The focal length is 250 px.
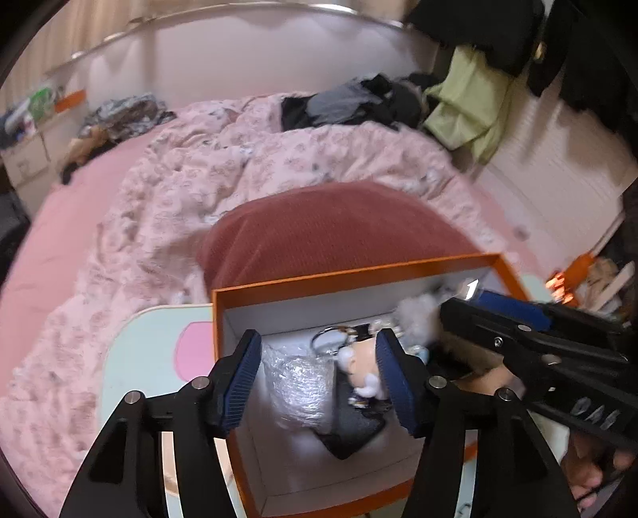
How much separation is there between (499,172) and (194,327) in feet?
3.596

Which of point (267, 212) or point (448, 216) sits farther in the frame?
point (448, 216)

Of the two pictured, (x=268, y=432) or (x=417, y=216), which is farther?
(x=417, y=216)

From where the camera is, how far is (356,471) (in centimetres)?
12.3

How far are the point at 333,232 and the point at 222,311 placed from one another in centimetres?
12.9

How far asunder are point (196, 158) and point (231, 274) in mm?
387

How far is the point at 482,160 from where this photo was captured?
30.78 inches

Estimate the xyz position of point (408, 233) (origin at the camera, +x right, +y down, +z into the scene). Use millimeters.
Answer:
(94, -40, 245)

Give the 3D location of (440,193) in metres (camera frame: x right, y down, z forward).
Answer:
(0.332, -0.214, 0.590)

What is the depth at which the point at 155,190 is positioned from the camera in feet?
1.587

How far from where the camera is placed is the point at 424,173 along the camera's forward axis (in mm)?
549

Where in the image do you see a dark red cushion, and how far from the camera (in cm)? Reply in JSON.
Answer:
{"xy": [330, 231], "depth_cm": 22.4}

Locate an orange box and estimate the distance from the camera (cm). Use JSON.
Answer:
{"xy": [351, 275], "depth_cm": 14.7}

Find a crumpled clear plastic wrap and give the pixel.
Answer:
[299, 382]

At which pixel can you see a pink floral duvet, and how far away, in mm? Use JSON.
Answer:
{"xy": [239, 167], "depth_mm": 476}

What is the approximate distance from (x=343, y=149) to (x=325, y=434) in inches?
20.86

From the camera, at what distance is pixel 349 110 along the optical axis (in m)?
0.731

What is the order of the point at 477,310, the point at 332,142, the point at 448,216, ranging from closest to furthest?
the point at 477,310
the point at 332,142
the point at 448,216

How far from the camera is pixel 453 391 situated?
0.067m

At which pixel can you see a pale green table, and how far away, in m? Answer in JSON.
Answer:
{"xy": [151, 351], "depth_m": 0.156}

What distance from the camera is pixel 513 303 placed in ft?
0.378

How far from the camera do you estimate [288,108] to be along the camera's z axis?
2.429ft

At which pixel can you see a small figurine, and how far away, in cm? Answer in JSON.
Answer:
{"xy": [359, 370], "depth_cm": 12.2}
